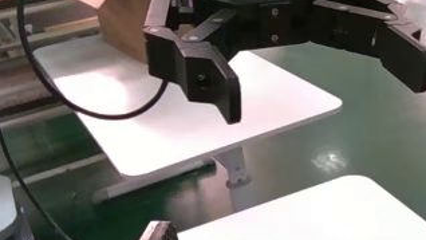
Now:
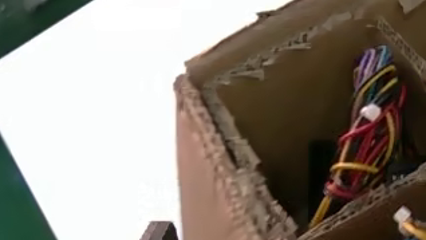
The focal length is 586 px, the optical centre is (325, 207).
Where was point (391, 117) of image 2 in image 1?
out of view
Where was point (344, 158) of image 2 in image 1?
out of view
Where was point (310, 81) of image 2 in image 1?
out of view
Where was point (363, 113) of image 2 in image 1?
out of view
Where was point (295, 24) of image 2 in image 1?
out of view
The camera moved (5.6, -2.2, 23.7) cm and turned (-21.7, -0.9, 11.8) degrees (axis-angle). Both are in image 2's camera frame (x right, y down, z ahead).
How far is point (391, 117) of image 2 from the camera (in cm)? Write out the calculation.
In image 1: out of view, so can't triangulate
Depth ≈ 23.9 cm
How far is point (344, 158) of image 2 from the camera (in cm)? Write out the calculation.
In image 1: out of view, so can't triangulate
Depth ≈ 21.8 cm
